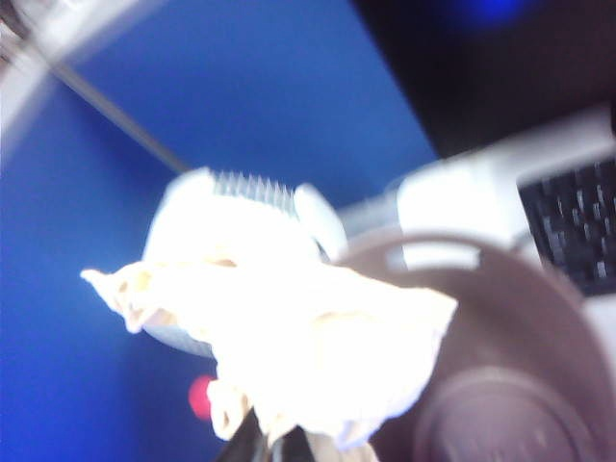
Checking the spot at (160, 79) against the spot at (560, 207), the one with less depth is the spot at (560, 207).
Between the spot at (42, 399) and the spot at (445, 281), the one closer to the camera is the spot at (445, 281).
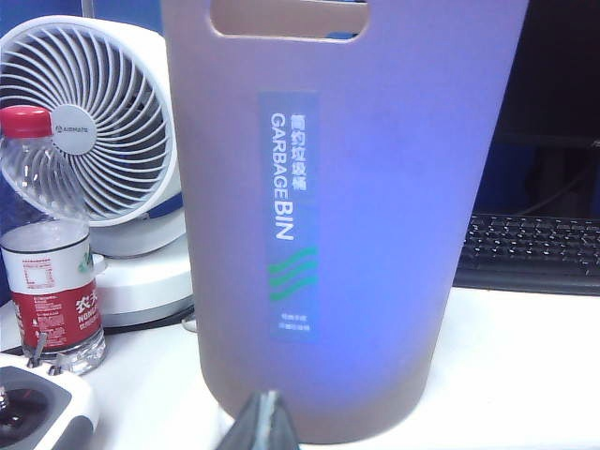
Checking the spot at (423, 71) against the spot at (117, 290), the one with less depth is the spot at (423, 71).
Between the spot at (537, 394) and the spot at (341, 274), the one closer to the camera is the spot at (341, 274).
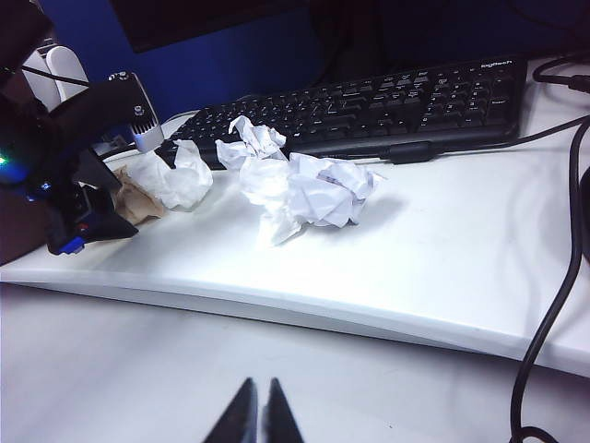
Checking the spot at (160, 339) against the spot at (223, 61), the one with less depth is the spot at (160, 339).
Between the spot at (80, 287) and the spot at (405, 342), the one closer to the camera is the spot at (405, 342).
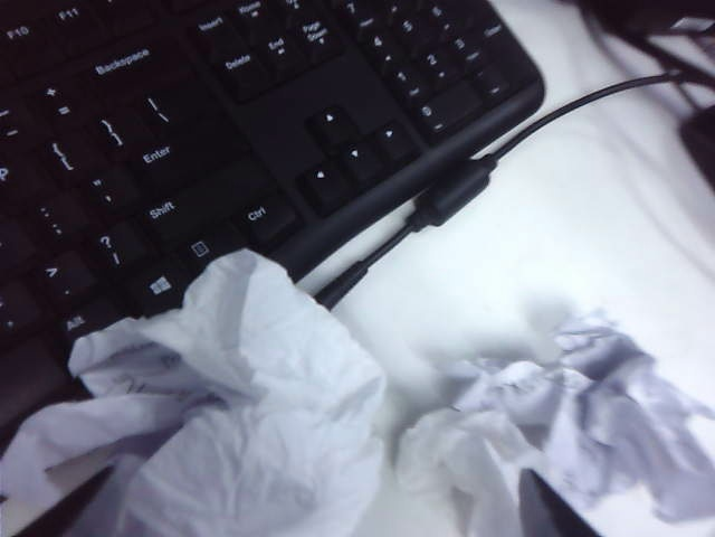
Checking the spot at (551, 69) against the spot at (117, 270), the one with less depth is the spot at (117, 270).
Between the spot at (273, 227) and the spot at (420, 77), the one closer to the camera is the spot at (273, 227).
